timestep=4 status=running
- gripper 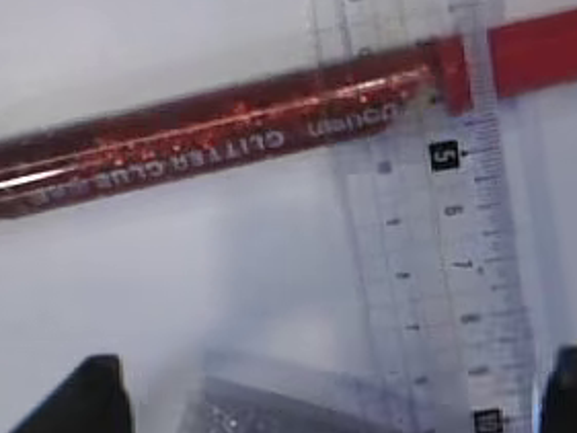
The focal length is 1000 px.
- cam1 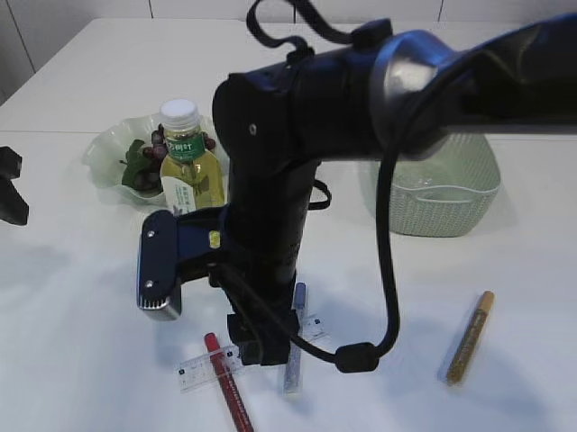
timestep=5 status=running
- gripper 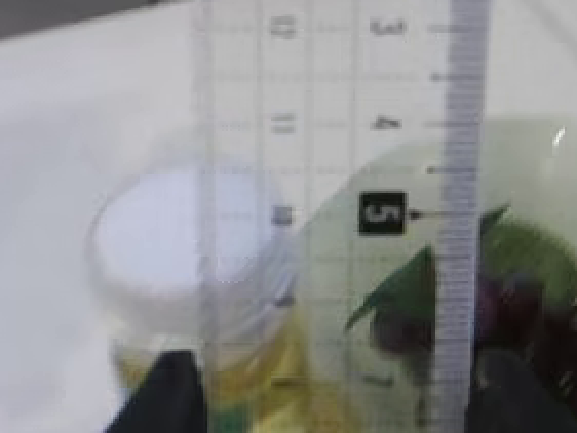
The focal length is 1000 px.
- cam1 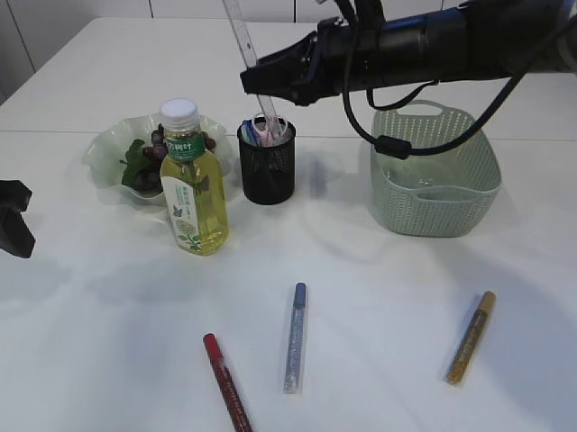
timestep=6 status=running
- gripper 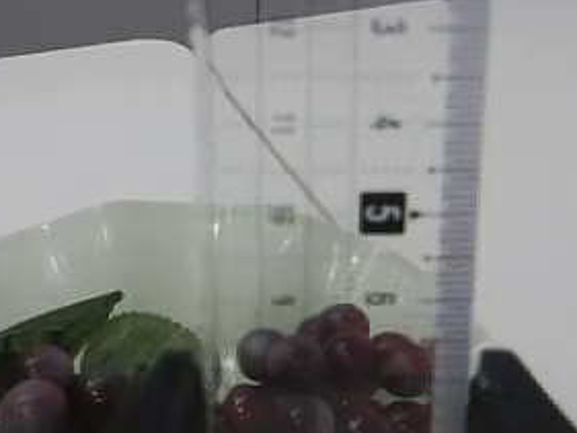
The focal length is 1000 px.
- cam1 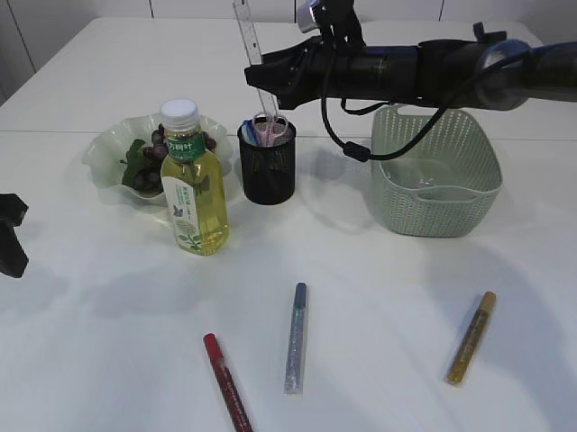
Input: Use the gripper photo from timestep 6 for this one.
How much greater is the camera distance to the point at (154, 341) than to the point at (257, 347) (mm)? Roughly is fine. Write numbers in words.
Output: two hundred fifty-eight millimetres
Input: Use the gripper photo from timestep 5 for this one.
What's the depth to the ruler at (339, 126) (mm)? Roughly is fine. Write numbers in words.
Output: one hundred four millimetres
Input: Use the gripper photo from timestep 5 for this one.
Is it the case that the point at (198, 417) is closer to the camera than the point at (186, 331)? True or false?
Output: true
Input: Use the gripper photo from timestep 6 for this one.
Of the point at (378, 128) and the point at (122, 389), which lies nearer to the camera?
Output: the point at (378, 128)
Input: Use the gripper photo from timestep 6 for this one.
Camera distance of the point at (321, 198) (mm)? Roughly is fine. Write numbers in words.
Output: one hundred seven millimetres
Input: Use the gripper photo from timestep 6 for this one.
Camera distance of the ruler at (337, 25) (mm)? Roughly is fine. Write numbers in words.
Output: one hundred one millimetres
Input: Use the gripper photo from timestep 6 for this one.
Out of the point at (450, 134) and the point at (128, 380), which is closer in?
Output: the point at (450, 134)
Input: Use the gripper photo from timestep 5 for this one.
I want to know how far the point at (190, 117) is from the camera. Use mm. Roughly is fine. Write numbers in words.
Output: five hundred ninety-nine millimetres
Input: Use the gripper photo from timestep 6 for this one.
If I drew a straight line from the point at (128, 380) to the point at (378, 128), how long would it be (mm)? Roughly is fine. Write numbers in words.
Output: two hundred twenty-two millimetres
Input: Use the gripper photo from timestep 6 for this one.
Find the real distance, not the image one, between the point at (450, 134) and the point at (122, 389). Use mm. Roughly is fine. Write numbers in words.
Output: two hundred twenty-one millimetres
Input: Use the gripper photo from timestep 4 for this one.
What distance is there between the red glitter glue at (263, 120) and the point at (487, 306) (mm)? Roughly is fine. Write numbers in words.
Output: fifty-eight millimetres
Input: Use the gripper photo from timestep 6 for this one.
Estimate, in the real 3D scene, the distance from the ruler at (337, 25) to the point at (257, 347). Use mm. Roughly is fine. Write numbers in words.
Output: thirty-seven millimetres
